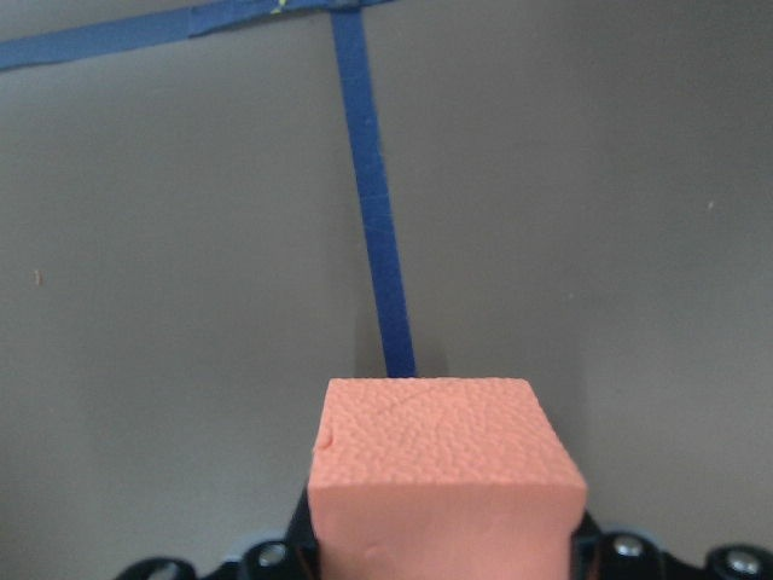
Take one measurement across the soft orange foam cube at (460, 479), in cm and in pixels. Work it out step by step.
True span: about 5.7 cm
Edges: (311, 479), (582, 479)
Span in the image = 582 - 311 = 271 px
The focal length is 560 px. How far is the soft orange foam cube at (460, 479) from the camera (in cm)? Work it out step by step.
Distance = focal length * true span / span in the image = 560 * 5.7 / 271 = 11.8 cm
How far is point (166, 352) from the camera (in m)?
0.189
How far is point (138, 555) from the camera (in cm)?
19.9
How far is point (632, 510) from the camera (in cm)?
19.5
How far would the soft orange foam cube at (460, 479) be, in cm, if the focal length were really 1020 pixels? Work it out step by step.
Distance = focal length * true span / span in the image = 1020 * 5.7 / 271 = 21.5 cm
